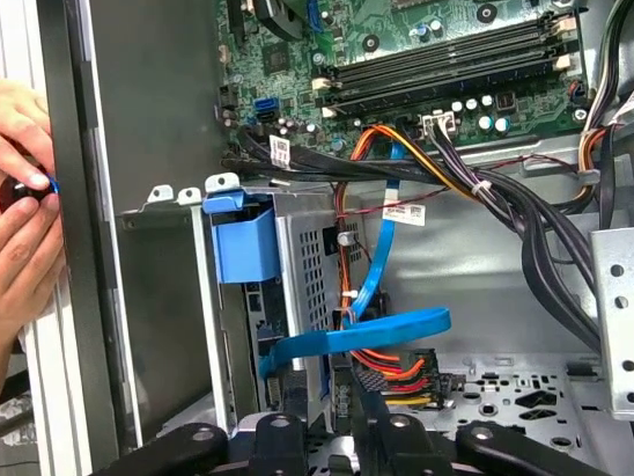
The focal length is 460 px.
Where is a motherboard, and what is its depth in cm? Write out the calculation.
Pixel: (352, 30)
Edges: (219, 44), (581, 44)
Span in the image = 581 - 219 = 362 px
Actual span ≈ 24.9 cm
Depth = focal length · actual span / span in the image = 460 · 24.9 / 362 = 31.6 cm
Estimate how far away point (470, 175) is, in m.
0.24
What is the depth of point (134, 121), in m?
0.25
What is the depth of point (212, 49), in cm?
35.6
